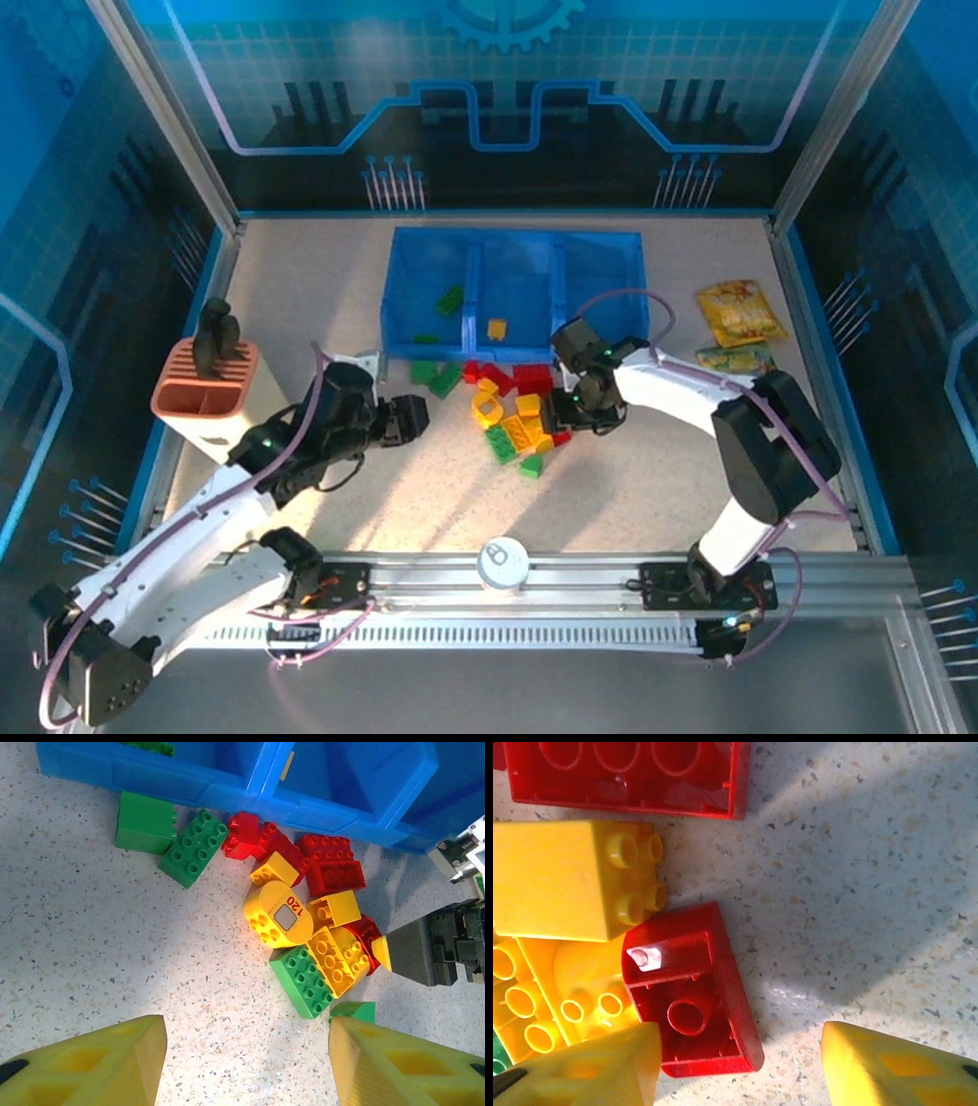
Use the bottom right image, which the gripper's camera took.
The real width of the upside-down red brick at <693, 992> is roughly 36 millimetres.
